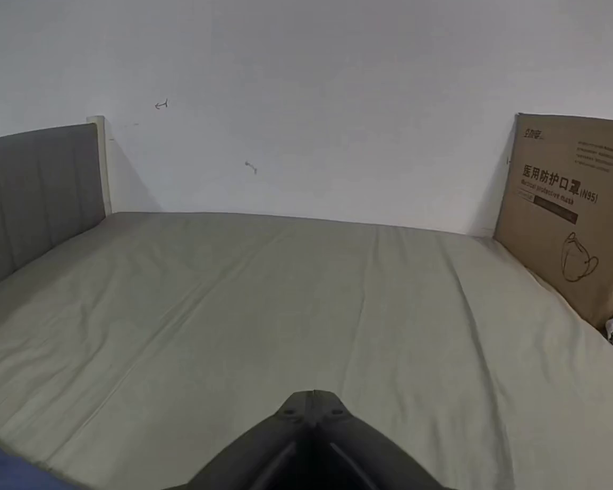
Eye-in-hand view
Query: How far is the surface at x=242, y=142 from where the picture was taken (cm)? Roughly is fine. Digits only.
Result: 96
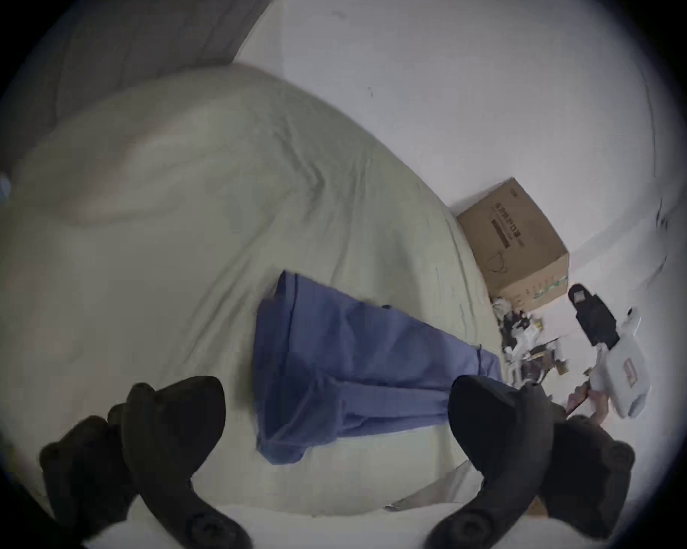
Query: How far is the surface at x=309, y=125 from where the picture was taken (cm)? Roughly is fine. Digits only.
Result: 46
